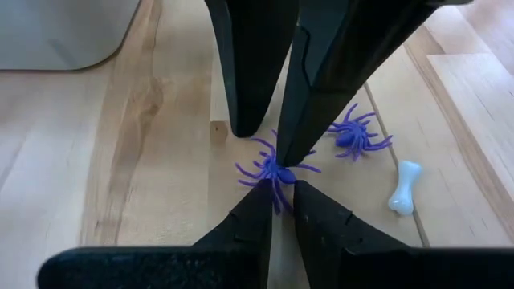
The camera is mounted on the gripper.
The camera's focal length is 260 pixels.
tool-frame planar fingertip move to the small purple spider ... left by 0.5 cm, up by 0.6 cm
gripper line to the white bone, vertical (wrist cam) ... up by 0.2 cm
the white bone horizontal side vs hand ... right
